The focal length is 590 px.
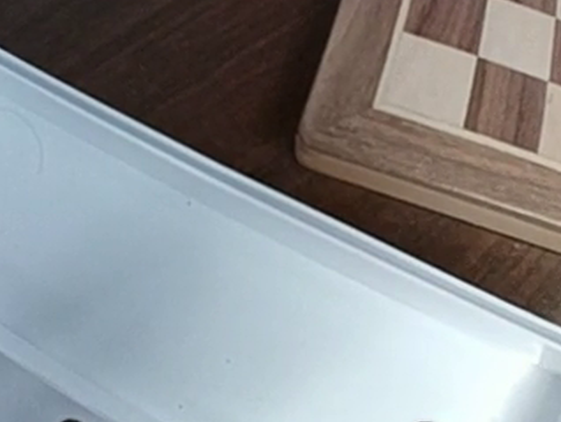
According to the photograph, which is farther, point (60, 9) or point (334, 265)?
point (60, 9)

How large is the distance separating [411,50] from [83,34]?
5.29 inches

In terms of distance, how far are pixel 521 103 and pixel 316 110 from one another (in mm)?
77

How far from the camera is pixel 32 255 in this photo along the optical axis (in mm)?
208

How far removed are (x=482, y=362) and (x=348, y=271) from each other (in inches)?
2.58

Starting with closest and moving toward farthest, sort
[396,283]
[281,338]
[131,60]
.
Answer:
[396,283]
[281,338]
[131,60]

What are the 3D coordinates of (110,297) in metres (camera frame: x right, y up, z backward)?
(-0.060, -0.032, -0.206)

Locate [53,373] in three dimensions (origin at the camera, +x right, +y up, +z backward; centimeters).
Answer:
(-8.0, -6.0, -19.8)

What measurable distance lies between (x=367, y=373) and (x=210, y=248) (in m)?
0.071

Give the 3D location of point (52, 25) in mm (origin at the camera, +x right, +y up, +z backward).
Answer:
(-98, 79, -234)

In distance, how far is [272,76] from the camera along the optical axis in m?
0.230

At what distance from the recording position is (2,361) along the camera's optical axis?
0.651ft

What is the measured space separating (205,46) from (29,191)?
9.1 centimetres

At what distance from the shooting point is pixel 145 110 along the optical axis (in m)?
0.227

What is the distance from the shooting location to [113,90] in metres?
0.228

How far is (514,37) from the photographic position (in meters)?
0.211

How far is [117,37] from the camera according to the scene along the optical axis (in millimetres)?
233

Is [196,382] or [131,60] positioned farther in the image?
[131,60]

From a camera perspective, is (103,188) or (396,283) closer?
(396,283)

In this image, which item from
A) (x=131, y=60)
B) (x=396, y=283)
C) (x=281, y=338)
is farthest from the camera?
(x=131, y=60)

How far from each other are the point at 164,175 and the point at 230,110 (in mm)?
41

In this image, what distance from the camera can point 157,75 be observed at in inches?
9.03

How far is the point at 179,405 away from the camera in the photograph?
19.8 cm
